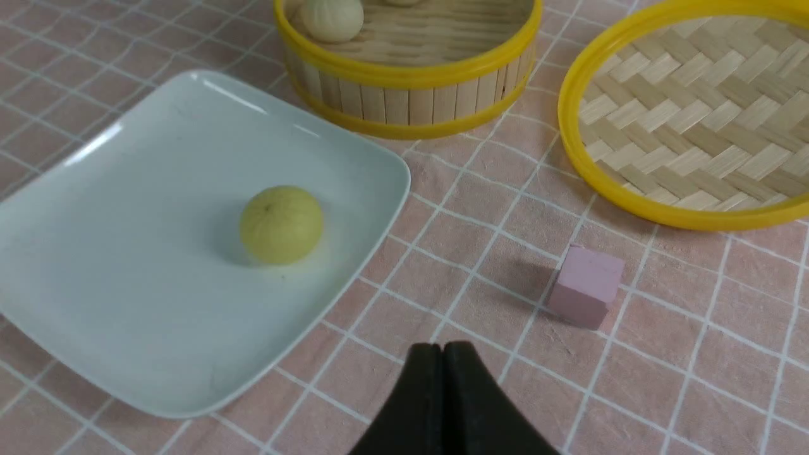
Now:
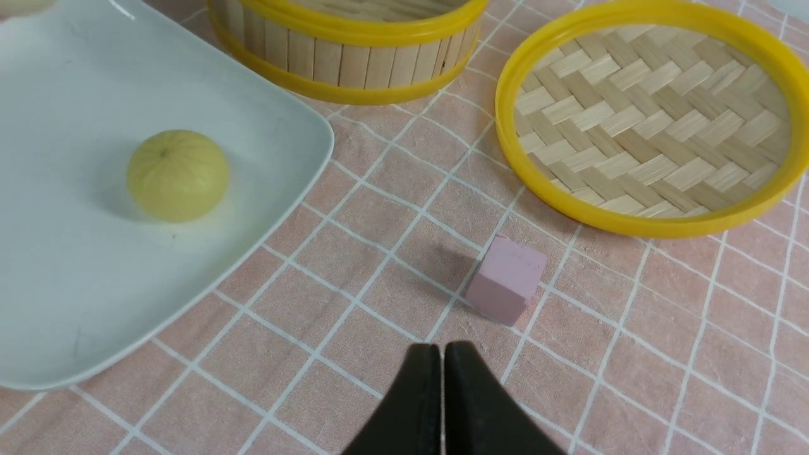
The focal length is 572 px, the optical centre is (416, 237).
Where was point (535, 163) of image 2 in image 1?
[605, 170]
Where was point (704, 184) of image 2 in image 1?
[780, 170]
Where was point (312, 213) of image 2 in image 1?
[398, 243]
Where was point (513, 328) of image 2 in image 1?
[598, 332]
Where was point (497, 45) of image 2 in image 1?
[554, 61]
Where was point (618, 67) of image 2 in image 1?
[678, 63]
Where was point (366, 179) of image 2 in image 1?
[443, 206]
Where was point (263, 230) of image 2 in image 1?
[357, 263]
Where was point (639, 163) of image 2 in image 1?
[711, 156]
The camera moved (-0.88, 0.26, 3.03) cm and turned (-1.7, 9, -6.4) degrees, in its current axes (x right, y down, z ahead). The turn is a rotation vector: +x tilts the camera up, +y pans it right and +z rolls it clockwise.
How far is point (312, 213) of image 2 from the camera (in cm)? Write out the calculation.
Same point in image 1: (398, 243)
Lens distortion: small
Without the rotation = (398, 243) rotated by (1.7, -9, 6.4) degrees = (307, 219)
Parallax in y = 219 - 213 = 6 px, too small to triangulate
Depth by eye ~ 36.7 cm
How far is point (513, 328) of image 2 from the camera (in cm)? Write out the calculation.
Same point in image 1: (598, 332)
Lens distortion: small
Without the rotation = (598, 332) rotated by (1.7, -9, 6.4) degrees = (492, 326)
Parallax in x = 492 - 513 = -21 px
Pixels from centre = 492 - 416 = 76 px
Depth = (focal length * move right - pixels from centre * move ahead) / parallax = (572 * (-0.88) - 76 * 3.03) / (-21) = (-503.36 - 230.28) / (-21) = -733.64 / (-21) = 34.9 cm
